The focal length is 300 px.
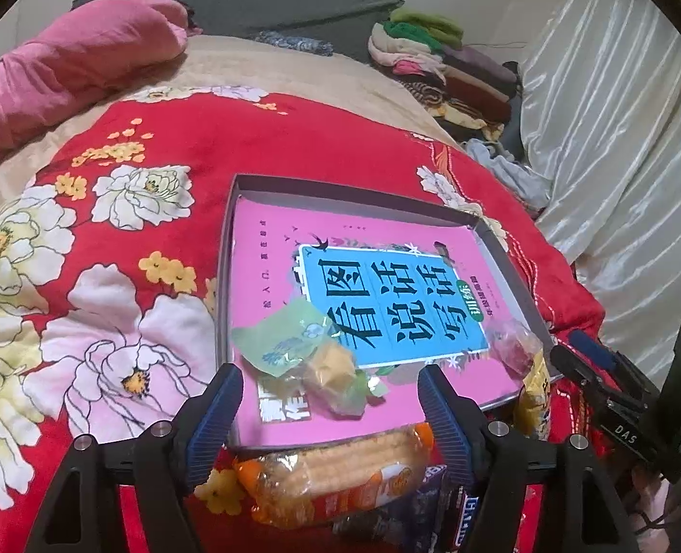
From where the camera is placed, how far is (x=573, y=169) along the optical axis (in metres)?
1.15

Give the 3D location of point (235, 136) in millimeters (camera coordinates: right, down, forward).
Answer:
(-137, -186, 346)

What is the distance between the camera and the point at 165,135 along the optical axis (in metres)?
0.30

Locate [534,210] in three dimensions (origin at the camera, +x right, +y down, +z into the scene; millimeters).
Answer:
(978, -341, 1247)

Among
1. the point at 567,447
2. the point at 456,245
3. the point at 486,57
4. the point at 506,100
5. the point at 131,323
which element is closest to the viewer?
the point at 567,447

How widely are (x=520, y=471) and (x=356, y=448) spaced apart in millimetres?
90

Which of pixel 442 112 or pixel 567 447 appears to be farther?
pixel 442 112

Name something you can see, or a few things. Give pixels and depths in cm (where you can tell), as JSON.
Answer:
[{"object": "white curtain", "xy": [629, 153]}, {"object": "green-wrapped yellow snack", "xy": [309, 365], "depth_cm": 15.9}, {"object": "orange corn snack pack", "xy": [333, 476], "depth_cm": 11.3}, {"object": "grey tray", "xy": [224, 272]}]

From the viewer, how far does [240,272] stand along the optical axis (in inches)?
8.41

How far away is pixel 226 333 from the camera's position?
0.561 ft

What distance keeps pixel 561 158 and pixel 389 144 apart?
143.6cm

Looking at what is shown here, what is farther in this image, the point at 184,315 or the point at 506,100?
the point at 506,100

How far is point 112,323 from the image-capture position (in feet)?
0.52

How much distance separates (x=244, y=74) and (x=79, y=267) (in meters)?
0.71

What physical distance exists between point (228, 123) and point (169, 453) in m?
0.42

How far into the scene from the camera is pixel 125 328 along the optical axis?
16.4cm

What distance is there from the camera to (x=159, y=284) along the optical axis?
0.17 meters

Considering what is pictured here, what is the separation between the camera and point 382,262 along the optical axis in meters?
0.27
